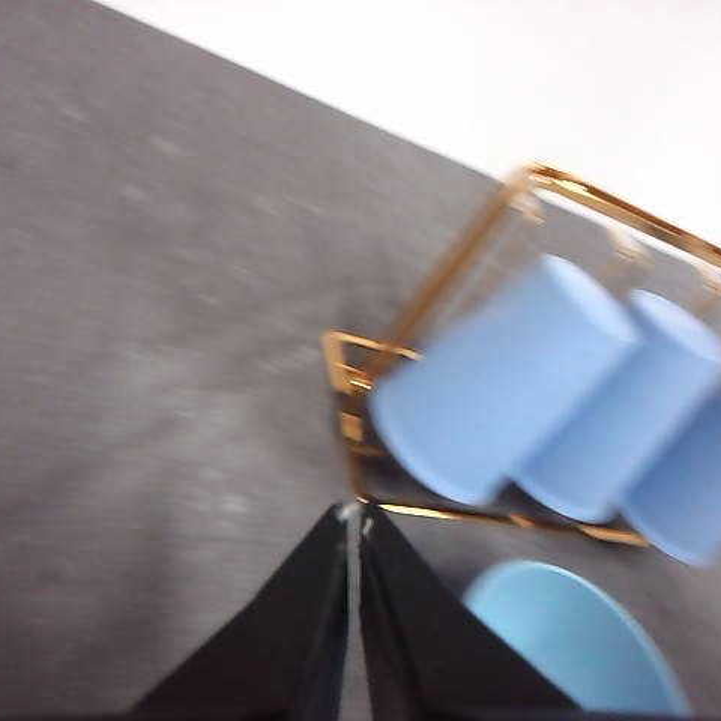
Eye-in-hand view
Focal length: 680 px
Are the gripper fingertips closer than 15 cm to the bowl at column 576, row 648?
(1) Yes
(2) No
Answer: 2
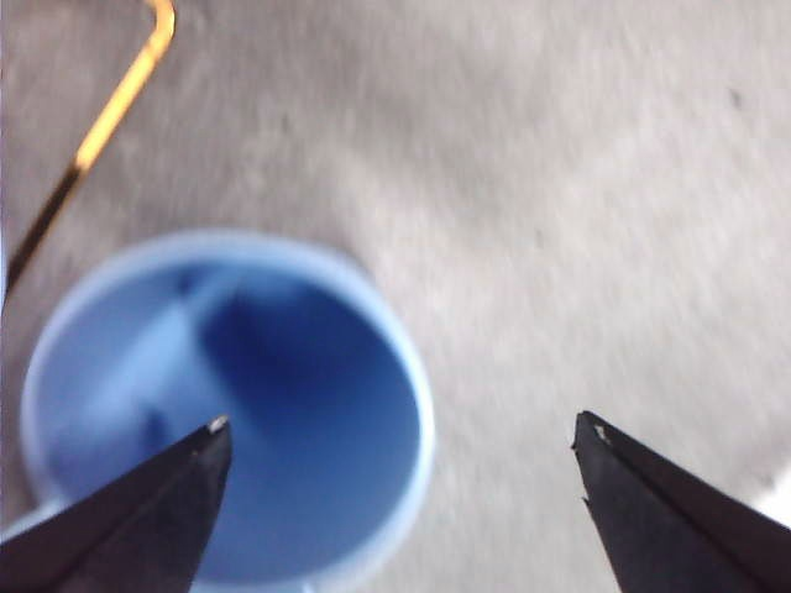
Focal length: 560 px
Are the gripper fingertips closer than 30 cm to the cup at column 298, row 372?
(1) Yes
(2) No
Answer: 1
